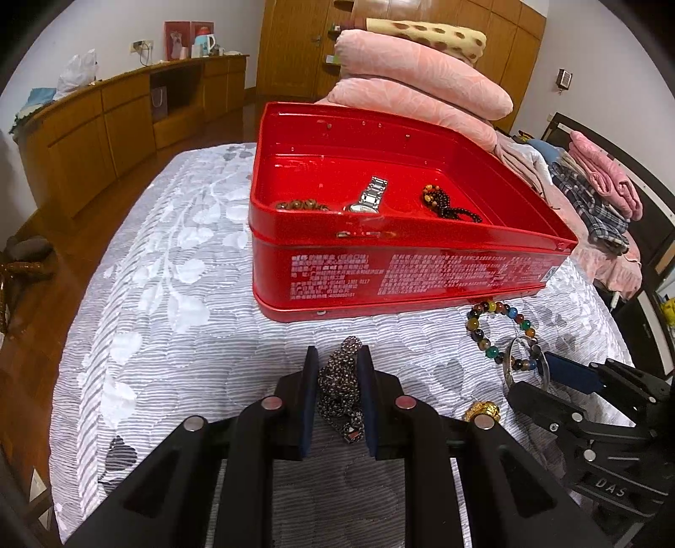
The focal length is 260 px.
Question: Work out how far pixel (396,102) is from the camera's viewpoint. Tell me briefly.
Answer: 67.8 cm or so.

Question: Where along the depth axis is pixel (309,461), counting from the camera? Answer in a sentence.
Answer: I'd say 9.2 cm.

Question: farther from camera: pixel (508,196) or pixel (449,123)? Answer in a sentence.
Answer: I'd go with pixel (449,123).

